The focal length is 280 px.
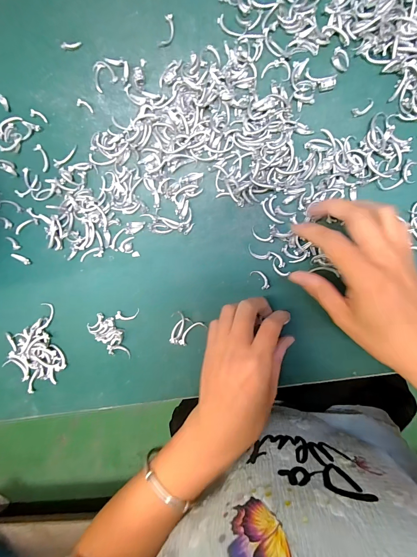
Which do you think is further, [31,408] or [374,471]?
[31,408]

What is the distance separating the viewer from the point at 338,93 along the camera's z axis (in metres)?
0.269

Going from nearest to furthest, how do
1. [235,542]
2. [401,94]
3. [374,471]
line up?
[235,542] < [374,471] < [401,94]

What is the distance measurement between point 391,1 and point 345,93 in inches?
3.23

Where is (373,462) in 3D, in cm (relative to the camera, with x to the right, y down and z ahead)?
(13.4, 14.9, 22.8)

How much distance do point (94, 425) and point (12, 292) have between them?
3.045ft

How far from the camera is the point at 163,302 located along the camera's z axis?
29.3cm

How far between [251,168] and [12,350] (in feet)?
1.042

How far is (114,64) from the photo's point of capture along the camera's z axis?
0.963ft

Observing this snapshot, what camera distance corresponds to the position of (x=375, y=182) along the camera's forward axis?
0.856 feet

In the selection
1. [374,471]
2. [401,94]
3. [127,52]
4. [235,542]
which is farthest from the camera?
[127,52]

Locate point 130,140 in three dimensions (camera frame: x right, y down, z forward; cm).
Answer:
(-8.0, -14.3, 29.1)

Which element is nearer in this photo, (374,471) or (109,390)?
(374,471)

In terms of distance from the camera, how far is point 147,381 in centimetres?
29.2

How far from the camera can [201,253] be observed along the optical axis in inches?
11.26

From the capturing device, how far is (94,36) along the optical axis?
0.974 ft

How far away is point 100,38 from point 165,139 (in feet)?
0.434

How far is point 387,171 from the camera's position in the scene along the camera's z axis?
262 millimetres

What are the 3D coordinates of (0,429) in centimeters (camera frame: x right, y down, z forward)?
(-88.0, 63.5, 118.5)

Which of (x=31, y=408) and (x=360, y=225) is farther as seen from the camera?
(x=31, y=408)

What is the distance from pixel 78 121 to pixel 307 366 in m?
0.350

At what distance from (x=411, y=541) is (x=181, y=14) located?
460 mm

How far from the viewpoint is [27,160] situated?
0.308 metres
